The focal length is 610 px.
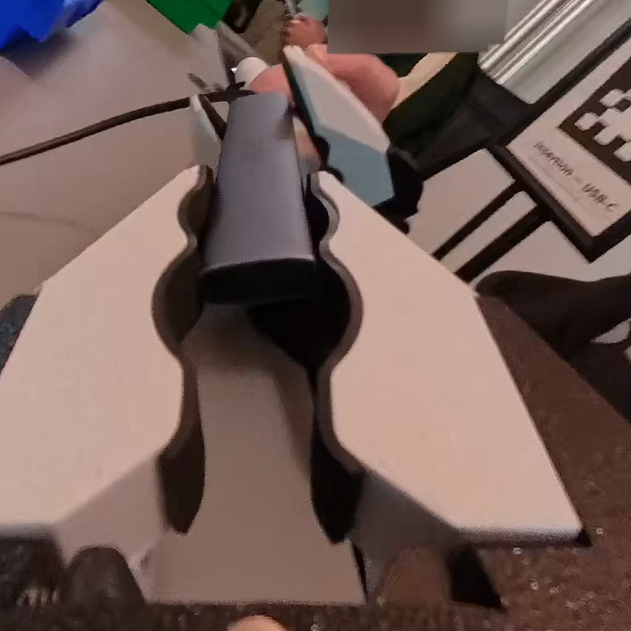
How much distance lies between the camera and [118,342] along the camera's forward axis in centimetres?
8.5

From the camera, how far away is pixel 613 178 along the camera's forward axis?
722 mm

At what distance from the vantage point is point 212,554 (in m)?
0.24

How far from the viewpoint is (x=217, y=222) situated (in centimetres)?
11.8

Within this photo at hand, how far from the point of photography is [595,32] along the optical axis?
3.65 metres

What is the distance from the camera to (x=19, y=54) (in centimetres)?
37.5

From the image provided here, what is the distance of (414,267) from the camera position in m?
0.10
